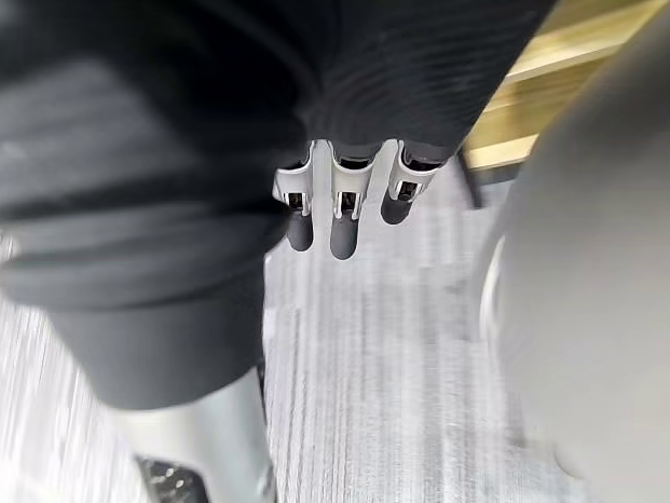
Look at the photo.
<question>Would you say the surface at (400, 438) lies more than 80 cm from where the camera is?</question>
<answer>No</answer>
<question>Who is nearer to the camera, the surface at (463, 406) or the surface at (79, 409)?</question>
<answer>surface at (463, 406)</answer>
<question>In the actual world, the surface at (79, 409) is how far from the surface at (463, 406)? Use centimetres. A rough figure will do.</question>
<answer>122</answer>
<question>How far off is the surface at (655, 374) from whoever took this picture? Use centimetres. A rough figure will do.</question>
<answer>14</answer>
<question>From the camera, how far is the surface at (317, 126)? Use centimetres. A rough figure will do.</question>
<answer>8</answer>
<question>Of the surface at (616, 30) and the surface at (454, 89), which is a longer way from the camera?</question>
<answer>surface at (616, 30)</answer>
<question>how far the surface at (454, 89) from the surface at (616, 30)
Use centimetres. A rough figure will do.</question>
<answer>36</answer>
